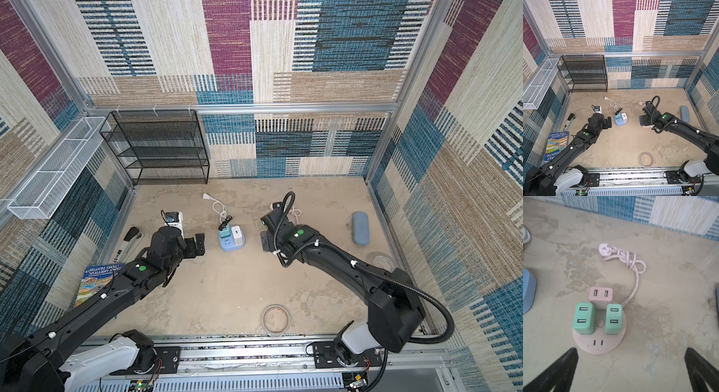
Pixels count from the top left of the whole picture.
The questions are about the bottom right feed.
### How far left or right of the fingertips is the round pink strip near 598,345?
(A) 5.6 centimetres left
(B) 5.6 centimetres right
A

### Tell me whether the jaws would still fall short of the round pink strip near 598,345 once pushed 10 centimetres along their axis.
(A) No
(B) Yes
A

